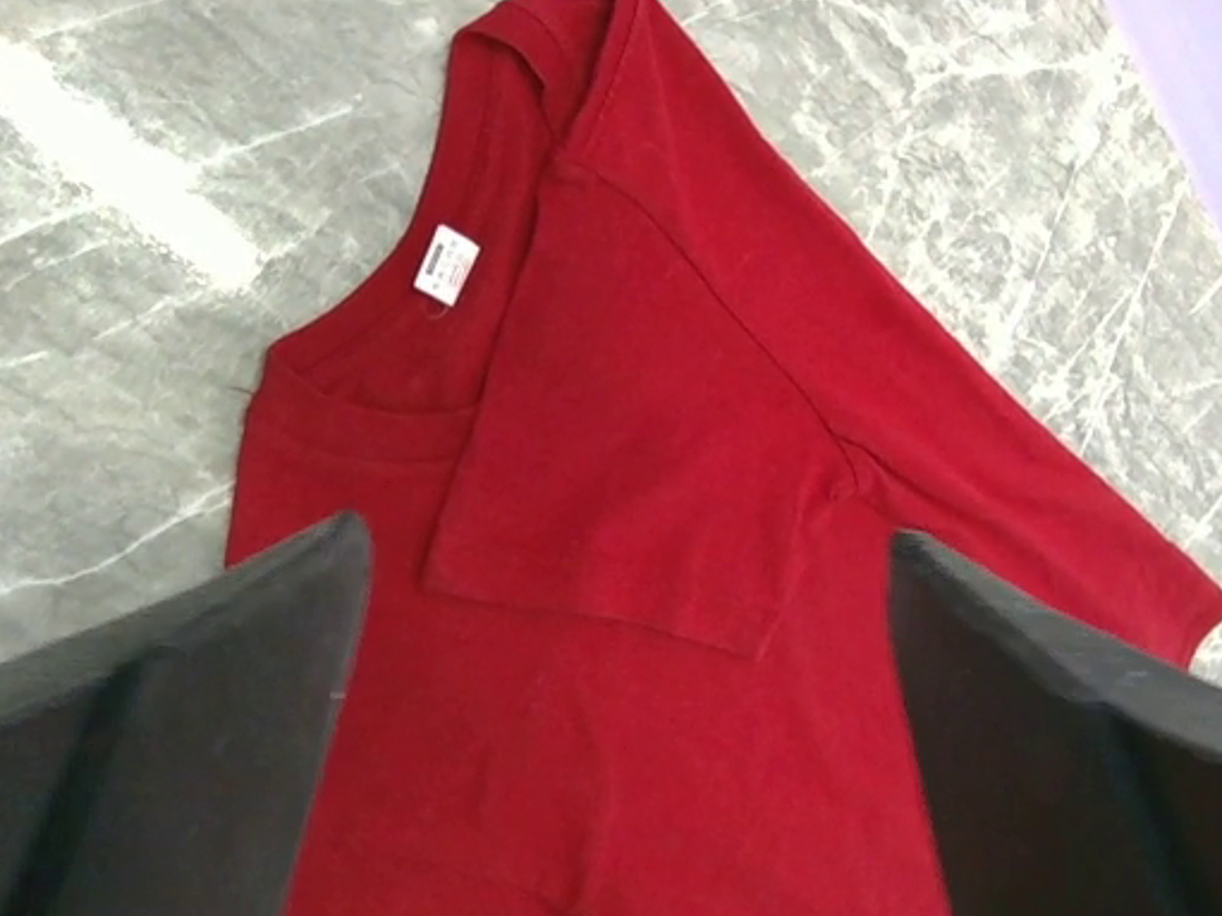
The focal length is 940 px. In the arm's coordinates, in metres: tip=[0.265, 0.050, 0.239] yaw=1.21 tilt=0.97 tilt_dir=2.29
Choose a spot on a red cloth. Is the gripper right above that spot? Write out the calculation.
Red cloth: pixel (634, 469)
Going straight down, the gripper lands at: (300, 445)
Error right in the picture ≈ 0.140 m
Error up in the picture ≈ -0.016 m
Picture right, in the arm's axes = (cos(yaw), sin(yaw)) = (cos(1.21), sin(1.21)) = (0.353, 0.936)
Picture up, in the arm's axes = (-sin(yaw), cos(yaw)) = (-0.936, 0.353)
Move = error right × picture right + error up × picture up = 0.140 × (0.353, 0.936) + (-0.016) × (-0.936, 0.353) = (0.064, 0.125) m
Goal = tip + move = (0.265, 0.050) + (0.064, 0.125) = (0.329, 0.175) m
Length of the move = √(0.064² + 0.125²) = 0.140 m
Lined up (within 0.02 m)? 0.140 ≥ 0.02, so no
